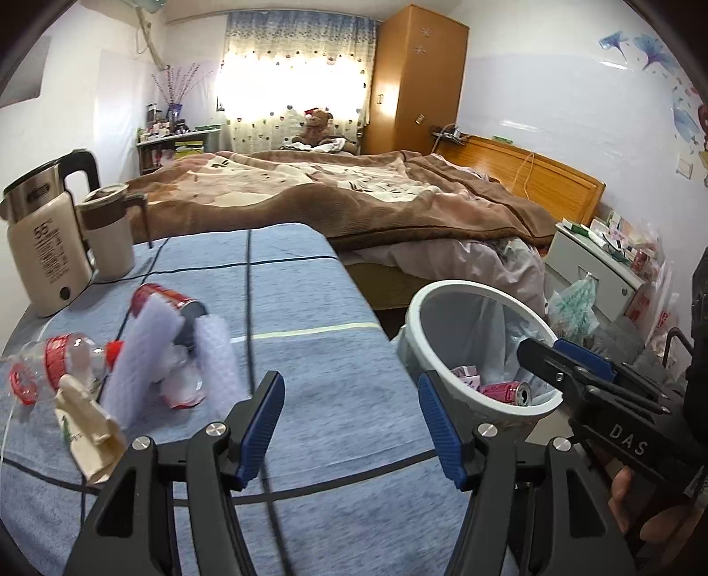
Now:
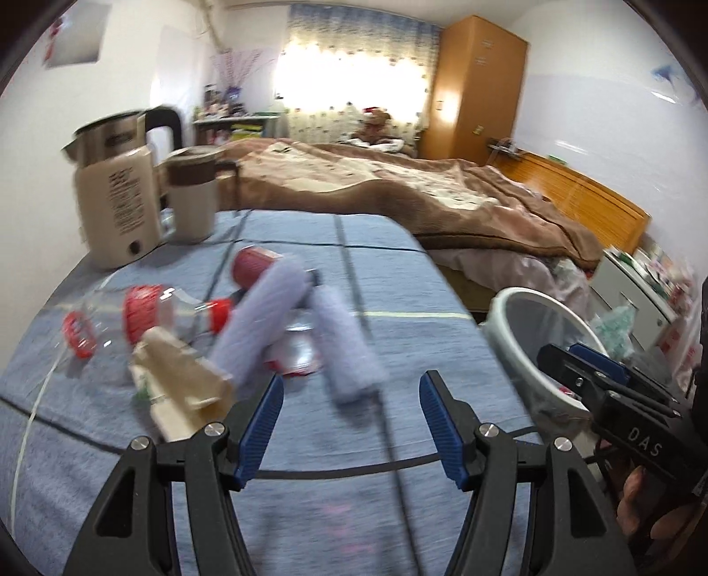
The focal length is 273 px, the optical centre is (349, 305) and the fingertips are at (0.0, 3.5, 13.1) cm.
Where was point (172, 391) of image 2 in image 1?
[84, 429]
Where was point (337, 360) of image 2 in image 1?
[209, 392]
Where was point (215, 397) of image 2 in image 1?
[107, 433]
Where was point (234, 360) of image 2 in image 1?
[123, 399]
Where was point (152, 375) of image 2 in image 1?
[70, 417]
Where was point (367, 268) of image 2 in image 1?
[269, 284]
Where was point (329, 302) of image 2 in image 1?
[208, 333]
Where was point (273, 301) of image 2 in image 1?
[144, 343]
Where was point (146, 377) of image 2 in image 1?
[65, 419]
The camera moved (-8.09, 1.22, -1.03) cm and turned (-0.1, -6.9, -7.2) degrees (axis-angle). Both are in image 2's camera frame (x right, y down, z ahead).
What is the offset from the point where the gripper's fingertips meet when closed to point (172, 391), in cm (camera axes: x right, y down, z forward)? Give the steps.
Same point in image 1: (84, 429)
Lens distortion: too large to triangulate
Depth ≈ 15.2 cm
Right of the camera ≈ -12.2 cm
Down from the camera ≈ 5.9 cm
Offset = (right, down, depth) − fingertips = (-12.2, 5.9, 15.2) − (0.0, 3.5, 13.1) = (-12.2, 2.4, 2.1) cm
Would closing now pinch that exact spot? no
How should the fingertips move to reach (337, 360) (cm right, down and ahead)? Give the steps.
Same point in image 1: (209, 392)
Lens distortion: too large to triangulate
Depth ≈ 19.7 cm
Right of the camera = (x − centre x) × depth / focal length = (337 − 349) × 19.7 / 273 = -0.9 cm
Down from the camera = (y − centre y) × depth / focal length = (360 − 305) × 19.7 / 273 = 4.0 cm
Offset = (right, down, depth) − fingertips = (-0.9, 4.0, 19.7) − (0.0, 3.5, 13.1) = (-0.9, 0.5, 6.6) cm
Would closing now pinch that exact spot? no
